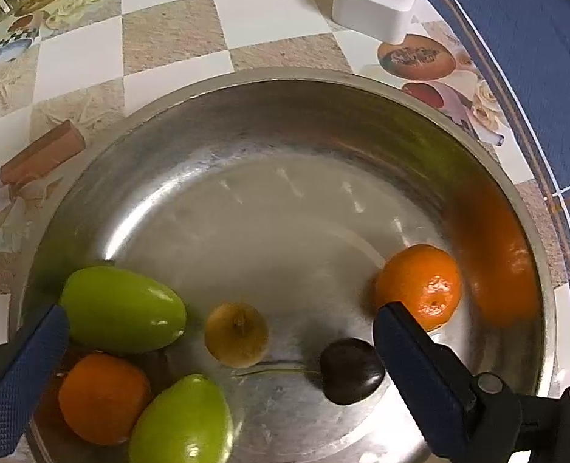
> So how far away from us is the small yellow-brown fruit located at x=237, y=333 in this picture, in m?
~0.138 m.
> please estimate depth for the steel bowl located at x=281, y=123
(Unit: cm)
~17.2 cm.
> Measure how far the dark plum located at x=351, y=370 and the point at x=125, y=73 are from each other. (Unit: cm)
~20.4 cm.
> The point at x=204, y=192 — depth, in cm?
~17.5 cm.
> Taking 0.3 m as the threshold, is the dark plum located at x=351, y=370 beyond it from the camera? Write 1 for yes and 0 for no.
0
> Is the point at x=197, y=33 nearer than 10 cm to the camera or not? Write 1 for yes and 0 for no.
0
